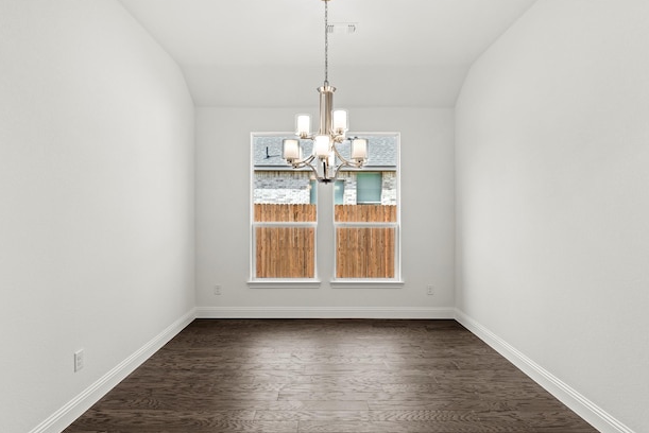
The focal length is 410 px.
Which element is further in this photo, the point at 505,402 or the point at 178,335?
the point at 178,335

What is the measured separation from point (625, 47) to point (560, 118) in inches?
24.1

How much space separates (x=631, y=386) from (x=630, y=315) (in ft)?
1.19

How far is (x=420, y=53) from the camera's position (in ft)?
13.1

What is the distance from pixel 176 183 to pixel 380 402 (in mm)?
2896

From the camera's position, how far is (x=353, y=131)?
4.84 m

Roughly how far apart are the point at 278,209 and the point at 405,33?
7.95 ft

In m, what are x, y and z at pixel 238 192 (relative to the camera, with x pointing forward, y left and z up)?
(4.85, 1.02, 0.28)

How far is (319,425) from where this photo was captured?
2.31 m

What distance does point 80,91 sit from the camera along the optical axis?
249 centimetres

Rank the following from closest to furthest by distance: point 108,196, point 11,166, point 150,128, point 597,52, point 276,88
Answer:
point 11,166 → point 597,52 → point 108,196 → point 150,128 → point 276,88

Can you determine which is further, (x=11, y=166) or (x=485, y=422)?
(x=485, y=422)

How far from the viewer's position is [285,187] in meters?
4.98

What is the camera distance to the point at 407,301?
15.9 ft

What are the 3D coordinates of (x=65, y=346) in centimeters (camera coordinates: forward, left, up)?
(233, 148, -75)

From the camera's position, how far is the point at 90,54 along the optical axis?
2.60m

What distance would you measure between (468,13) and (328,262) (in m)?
2.95

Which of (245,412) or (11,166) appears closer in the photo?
(11,166)

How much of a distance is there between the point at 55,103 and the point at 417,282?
3933mm

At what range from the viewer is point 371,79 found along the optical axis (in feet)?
14.7

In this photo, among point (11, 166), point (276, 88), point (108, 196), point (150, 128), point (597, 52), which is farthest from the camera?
point (276, 88)

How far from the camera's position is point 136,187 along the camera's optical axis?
3.25m

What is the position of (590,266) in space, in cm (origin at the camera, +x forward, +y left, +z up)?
(237, -155, -29)
